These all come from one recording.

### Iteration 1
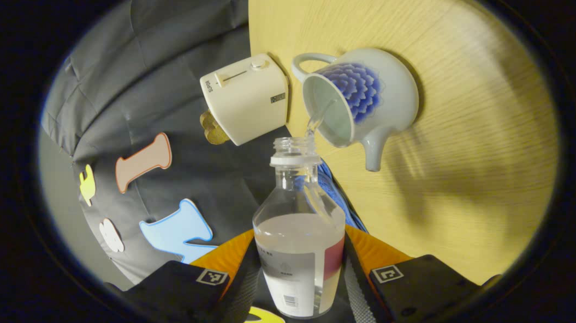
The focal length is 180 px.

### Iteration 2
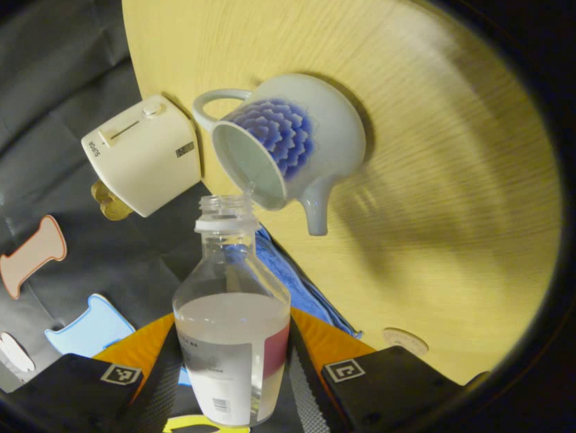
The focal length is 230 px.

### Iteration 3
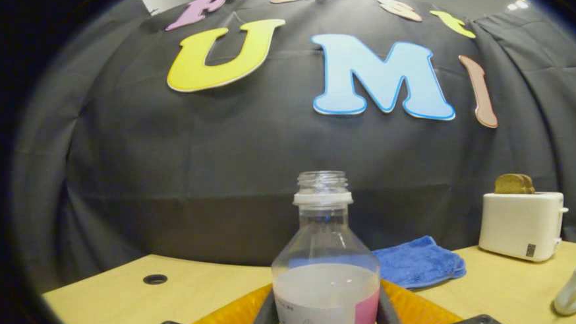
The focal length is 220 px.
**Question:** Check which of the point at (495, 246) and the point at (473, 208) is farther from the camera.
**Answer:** the point at (473, 208)

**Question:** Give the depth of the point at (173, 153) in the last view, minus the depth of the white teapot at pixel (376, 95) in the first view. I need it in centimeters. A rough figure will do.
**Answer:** 39 centimeters

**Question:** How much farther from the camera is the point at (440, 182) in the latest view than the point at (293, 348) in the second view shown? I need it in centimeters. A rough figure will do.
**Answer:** 32 centimeters

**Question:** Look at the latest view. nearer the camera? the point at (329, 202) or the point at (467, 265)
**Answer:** the point at (329, 202)

